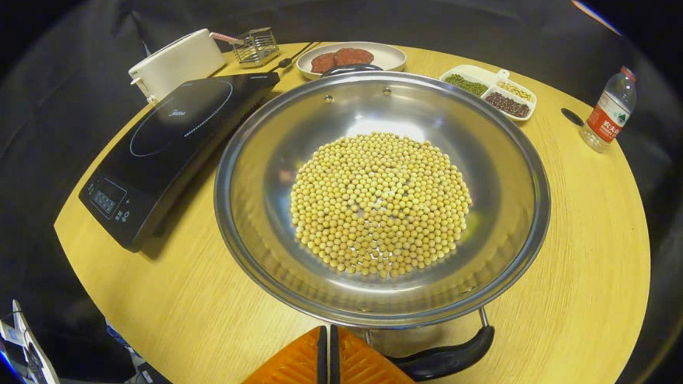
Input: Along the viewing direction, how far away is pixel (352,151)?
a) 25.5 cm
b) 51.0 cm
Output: a
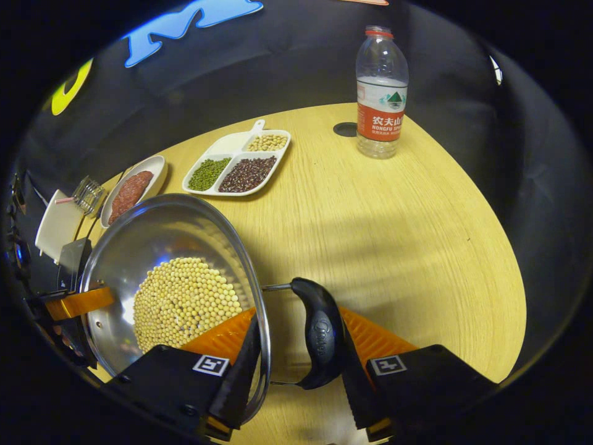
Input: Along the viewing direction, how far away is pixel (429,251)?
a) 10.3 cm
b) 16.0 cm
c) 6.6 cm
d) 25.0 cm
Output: b
